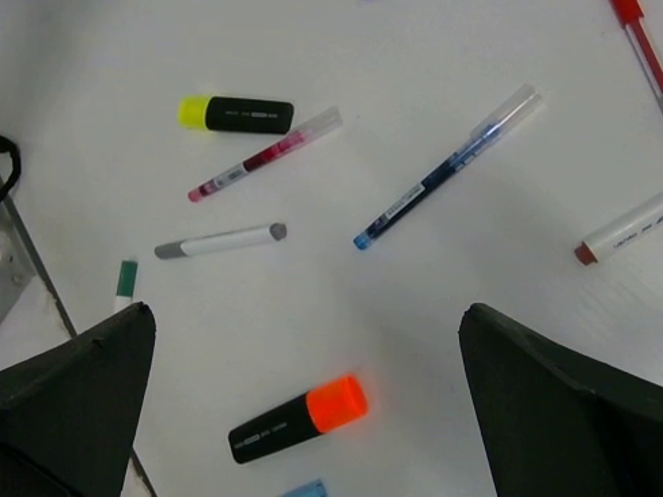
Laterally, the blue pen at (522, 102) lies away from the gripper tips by 12 cm to the right.
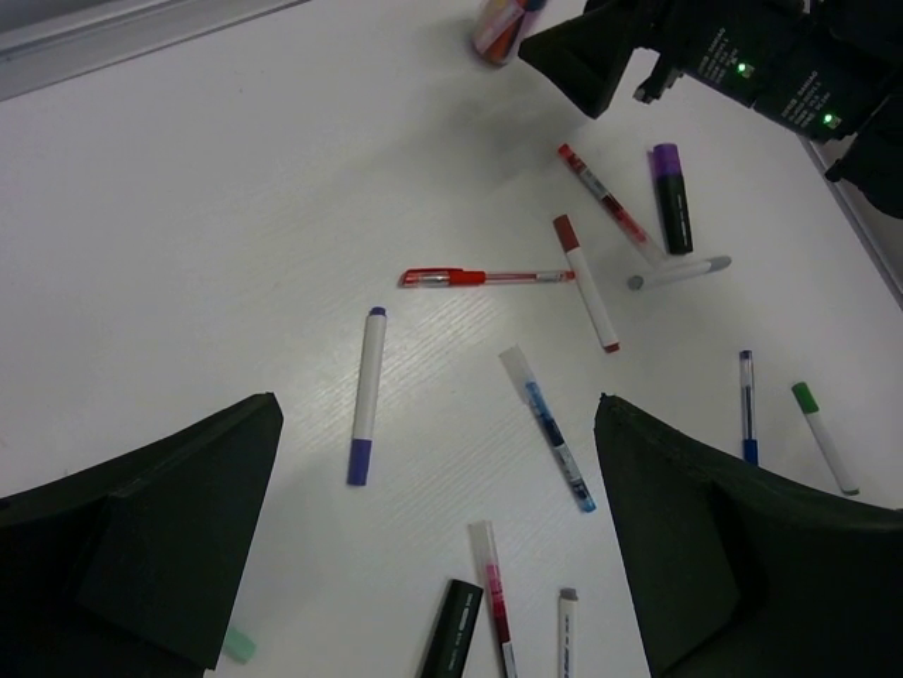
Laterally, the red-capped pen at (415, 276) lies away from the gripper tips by 2 cm to the left.
